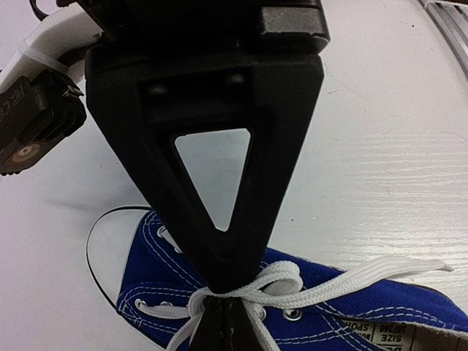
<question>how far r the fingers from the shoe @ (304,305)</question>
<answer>1.2 in</answer>
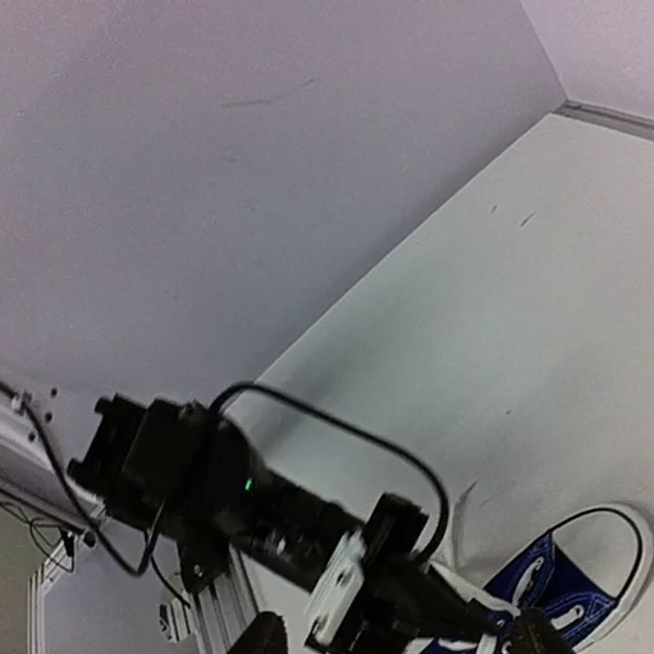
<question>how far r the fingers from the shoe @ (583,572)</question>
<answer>10.5 in</answer>
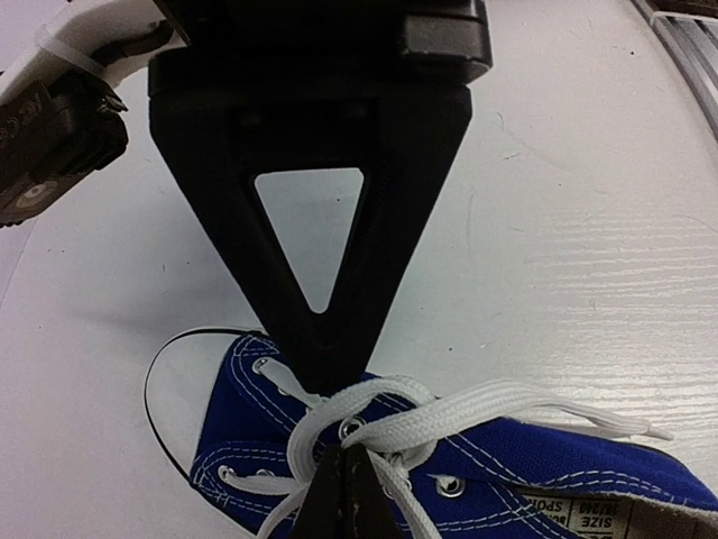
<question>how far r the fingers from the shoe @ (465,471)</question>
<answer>1.4 in</answer>
